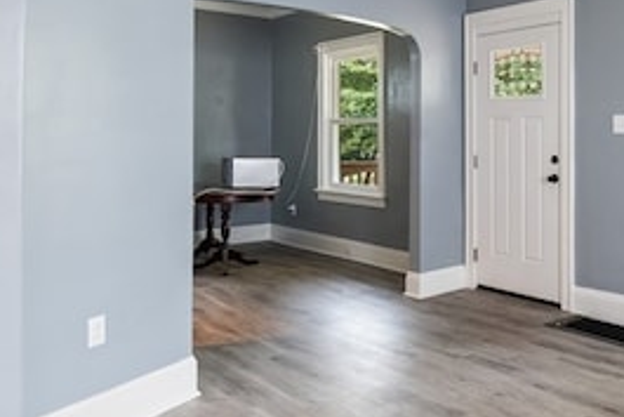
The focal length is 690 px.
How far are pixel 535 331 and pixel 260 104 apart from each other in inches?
195

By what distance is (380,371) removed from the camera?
365cm

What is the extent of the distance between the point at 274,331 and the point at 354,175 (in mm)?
2837

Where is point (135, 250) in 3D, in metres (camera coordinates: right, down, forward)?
(-0.70, 0.16, 3.22)

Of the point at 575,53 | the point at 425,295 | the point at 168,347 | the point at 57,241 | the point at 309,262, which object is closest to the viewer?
the point at 57,241

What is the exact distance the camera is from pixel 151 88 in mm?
3217

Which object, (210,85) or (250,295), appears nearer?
(250,295)

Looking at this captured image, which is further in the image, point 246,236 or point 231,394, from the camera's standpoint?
point 246,236

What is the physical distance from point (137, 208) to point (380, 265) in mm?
3587

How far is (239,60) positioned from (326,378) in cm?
513

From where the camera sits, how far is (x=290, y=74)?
7827mm

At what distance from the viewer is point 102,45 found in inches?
118

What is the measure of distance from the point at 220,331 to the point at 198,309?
0.62 meters

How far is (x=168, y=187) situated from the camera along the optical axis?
3346mm

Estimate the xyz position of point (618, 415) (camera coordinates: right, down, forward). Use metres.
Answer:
(1.30, 0.89, 2.82)

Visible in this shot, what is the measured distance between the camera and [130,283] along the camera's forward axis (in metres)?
3.22

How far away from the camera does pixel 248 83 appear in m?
8.11

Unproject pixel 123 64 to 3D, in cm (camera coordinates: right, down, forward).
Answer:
(-75, -61, 308)

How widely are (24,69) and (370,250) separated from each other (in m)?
4.28

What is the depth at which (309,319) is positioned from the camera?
188 inches

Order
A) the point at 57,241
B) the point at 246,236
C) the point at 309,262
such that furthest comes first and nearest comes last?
1. the point at 246,236
2. the point at 309,262
3. the point at 57,241

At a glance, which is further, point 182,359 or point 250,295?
point 250,295

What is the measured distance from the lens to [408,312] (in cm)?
475
